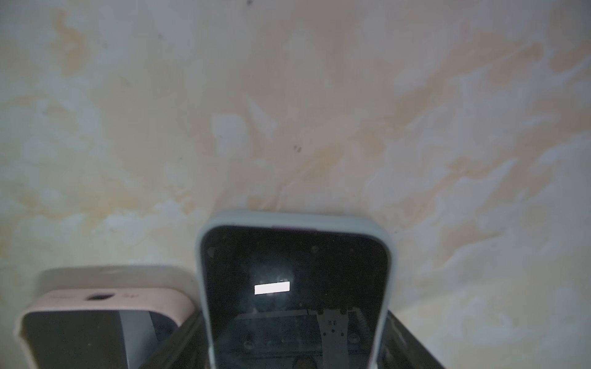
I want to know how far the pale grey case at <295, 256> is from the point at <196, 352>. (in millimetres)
52 mm or so.
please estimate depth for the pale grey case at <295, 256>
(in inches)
It's 3.0 in away.
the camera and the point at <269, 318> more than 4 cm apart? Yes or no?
yes
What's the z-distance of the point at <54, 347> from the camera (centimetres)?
Roughly 9.6 cm from the viewpoint.
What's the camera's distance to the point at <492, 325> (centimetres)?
Close to 9.8 cm.
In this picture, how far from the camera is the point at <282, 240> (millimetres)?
Approximately 74 mm.
